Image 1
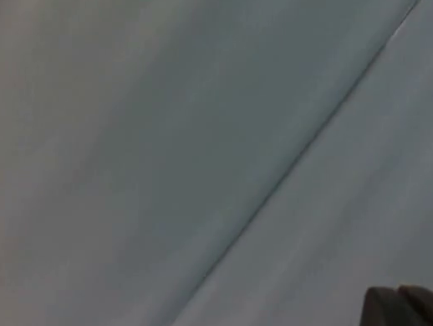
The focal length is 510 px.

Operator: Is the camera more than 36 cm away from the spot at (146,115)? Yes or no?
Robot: Yes.
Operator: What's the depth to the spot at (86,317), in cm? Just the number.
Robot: 52.4
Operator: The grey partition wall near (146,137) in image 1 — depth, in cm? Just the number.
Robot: 48.5
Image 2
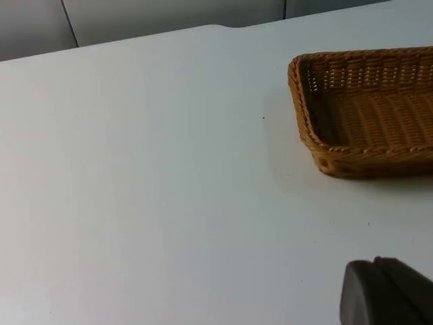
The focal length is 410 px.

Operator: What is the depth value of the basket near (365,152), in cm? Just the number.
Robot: 45.8
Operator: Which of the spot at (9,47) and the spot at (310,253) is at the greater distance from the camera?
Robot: spot at (9,47)
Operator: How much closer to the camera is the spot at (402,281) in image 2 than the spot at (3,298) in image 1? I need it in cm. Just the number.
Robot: 42.0
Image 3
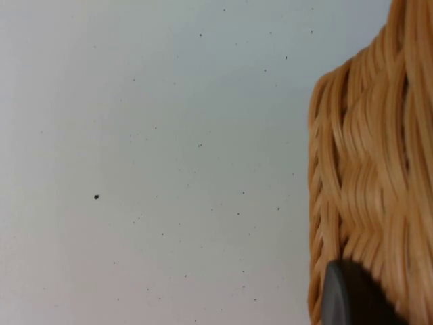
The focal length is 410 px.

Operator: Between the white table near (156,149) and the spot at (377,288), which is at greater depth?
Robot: white table near (156,149)
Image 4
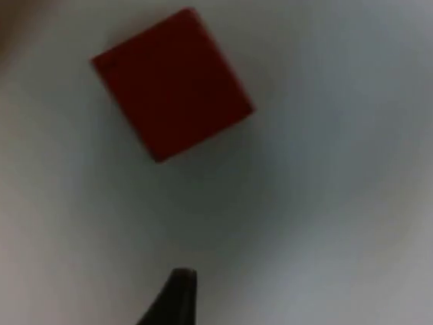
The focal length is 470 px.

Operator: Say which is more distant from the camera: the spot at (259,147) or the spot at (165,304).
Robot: spot at (259,147)
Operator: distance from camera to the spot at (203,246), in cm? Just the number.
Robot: 23.8
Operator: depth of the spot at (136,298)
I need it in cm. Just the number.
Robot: 24.0
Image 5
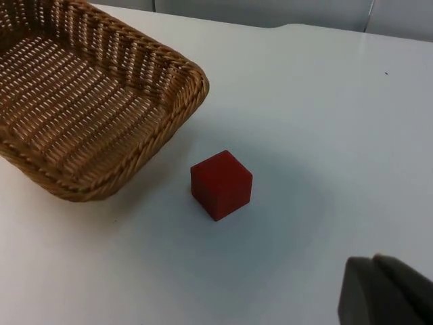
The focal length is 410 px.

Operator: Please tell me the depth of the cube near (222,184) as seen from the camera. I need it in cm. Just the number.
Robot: 43.8
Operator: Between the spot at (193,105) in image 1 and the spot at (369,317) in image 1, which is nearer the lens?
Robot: spot at (369,317) in image 1
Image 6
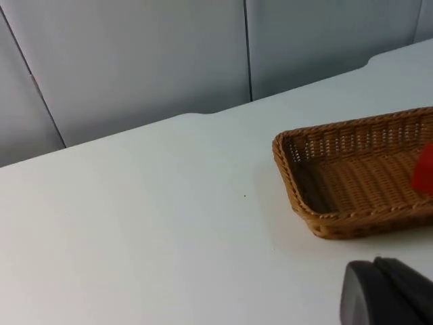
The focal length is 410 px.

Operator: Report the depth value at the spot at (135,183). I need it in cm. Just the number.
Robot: 68.2
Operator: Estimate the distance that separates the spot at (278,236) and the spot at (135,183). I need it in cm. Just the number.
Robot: 26.1
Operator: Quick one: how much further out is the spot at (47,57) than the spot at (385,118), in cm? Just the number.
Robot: 10.0
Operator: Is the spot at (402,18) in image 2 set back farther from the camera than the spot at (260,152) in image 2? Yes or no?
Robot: Yes.
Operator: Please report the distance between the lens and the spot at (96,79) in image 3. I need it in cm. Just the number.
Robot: 22.6
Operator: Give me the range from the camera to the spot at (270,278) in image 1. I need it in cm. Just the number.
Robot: 51.1
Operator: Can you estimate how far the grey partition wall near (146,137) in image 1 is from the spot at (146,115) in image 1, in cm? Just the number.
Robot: 2.1
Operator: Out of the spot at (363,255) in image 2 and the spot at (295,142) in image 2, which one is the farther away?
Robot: spot at (295,142) in image 2
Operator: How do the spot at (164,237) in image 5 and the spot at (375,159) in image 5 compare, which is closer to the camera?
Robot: spot at (164,237) in image 5
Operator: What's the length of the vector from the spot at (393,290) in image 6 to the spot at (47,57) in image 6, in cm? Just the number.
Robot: 74.8
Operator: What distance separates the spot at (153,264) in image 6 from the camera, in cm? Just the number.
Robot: 54.8
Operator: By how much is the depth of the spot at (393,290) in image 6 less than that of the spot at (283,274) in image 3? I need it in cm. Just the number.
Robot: 12.7
